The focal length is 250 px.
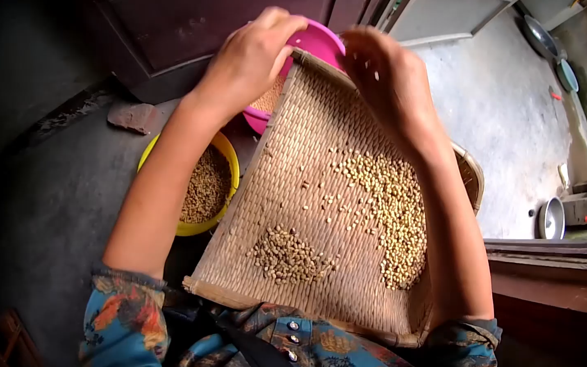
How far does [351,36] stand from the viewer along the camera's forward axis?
213 millimetres

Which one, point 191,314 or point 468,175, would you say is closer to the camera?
point 191,314

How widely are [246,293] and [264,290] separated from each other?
0.030m

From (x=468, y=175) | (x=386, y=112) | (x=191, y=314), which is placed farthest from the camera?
(x=468, y=175)

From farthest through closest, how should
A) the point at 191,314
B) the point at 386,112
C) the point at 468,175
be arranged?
the point at 468,175
the point at 191,314
the point at 386,112

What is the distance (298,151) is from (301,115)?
66mm

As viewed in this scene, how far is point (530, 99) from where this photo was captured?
1274 millimetres

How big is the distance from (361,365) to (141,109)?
1047 mm

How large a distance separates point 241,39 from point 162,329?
0.298 m

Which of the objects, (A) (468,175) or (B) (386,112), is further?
(A) (468,175)

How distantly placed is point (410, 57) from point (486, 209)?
1.284 m

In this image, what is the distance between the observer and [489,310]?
19.3 cm

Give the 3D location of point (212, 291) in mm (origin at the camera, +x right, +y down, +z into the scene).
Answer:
(-127, 161, 346)

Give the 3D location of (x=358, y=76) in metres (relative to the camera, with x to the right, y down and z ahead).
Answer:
(0.058, -0.100, 0.214)

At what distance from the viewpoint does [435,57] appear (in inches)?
45.27

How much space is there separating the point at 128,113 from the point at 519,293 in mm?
1251

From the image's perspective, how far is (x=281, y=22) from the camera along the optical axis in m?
0.223

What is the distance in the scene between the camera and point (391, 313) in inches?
15.35

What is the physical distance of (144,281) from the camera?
0.225m

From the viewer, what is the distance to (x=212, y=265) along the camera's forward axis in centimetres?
38.3

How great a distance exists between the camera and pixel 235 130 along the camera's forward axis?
0.890m

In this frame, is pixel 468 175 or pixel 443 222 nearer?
pixel 443 222

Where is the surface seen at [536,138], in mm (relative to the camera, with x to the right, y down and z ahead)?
(1768, -372, 1188)
